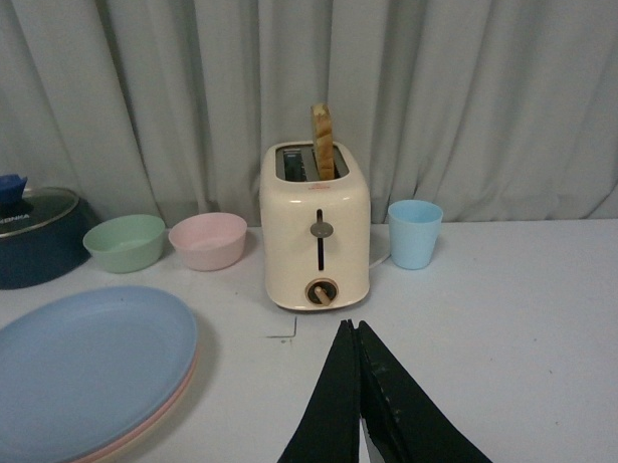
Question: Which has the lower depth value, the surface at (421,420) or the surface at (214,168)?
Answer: The surface at (421,420)

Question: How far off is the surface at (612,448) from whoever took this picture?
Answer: Approximately 34.1 cm

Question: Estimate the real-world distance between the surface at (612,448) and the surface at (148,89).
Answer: Approximately 66.9 cm

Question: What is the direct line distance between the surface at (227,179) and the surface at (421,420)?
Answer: Approximately 59.7 cm

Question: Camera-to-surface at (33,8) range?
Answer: Approximately 49.7 cm

